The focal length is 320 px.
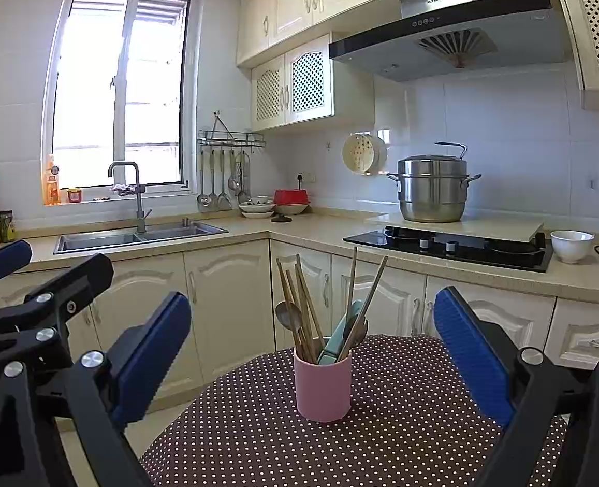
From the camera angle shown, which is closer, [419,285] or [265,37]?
[419,285]

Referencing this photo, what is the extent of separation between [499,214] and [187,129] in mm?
1726

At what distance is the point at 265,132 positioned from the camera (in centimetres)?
194.4

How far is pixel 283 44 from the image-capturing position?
147.5 cm

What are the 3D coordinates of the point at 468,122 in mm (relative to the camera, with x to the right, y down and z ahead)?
(748, -517, 1194)

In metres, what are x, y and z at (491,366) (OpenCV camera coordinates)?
(0.055, 0.038, 0.078)

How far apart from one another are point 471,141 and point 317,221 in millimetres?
891

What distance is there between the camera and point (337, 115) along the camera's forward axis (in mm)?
1420

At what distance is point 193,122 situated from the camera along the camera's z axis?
171.3 centimetres

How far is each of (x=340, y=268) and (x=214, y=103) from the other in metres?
1.285

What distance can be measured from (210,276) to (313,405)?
99.6cm

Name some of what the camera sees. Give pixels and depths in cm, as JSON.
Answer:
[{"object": "cup", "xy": [322, 390], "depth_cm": 40.0}]

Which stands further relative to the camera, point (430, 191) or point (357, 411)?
point (430, 191)

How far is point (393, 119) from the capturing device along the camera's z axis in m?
1.503

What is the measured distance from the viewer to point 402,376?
508 millimetres

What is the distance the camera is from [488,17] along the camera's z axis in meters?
0.627

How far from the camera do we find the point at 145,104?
1588 millimetres

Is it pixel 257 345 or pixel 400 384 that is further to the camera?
pixel 257 345
